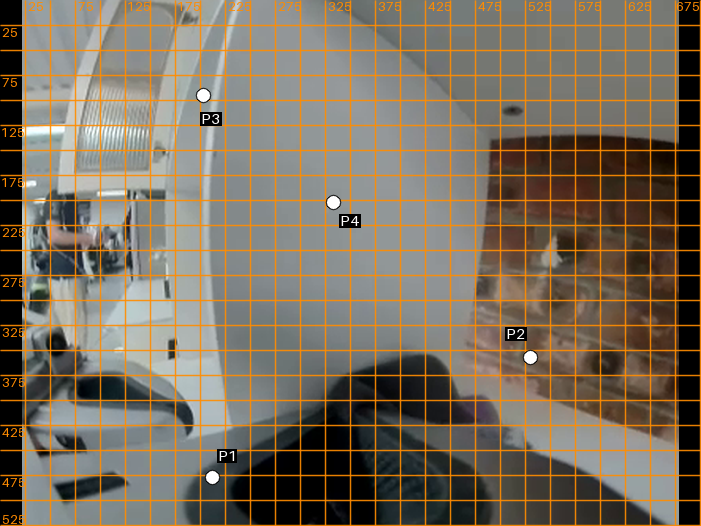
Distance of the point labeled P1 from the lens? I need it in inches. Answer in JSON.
{"estimate_in": 1.6}
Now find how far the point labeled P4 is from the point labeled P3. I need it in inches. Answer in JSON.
{"estimate_in": 7.6}
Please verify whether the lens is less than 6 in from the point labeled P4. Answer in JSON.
{"estimate": true}
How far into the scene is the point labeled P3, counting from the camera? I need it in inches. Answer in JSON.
{"estimate_in": 6.8}
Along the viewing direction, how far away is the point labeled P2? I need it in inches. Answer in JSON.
{"estimate_in": 9.5}
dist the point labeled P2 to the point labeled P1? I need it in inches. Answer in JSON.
{"estimate_in": 13.3}
